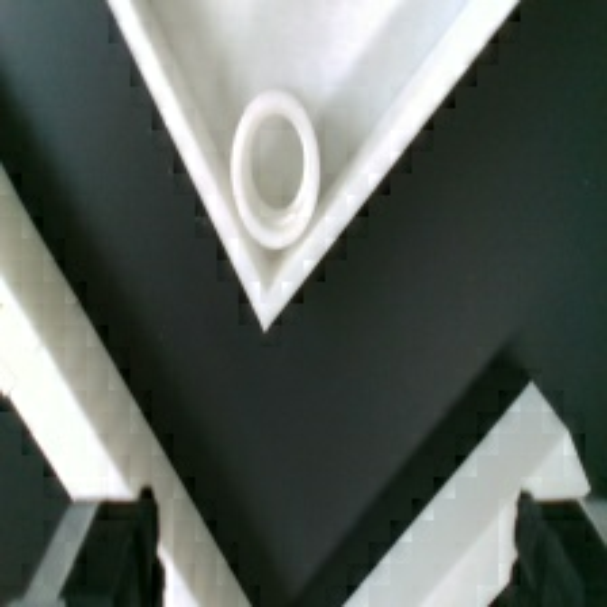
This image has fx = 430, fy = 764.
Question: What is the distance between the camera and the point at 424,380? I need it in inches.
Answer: 7.9 in

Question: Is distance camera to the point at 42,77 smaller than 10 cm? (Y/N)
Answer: N

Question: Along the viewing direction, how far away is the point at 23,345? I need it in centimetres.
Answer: 16.3 cm

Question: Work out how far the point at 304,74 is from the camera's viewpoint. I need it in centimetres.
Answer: 17.7 cm

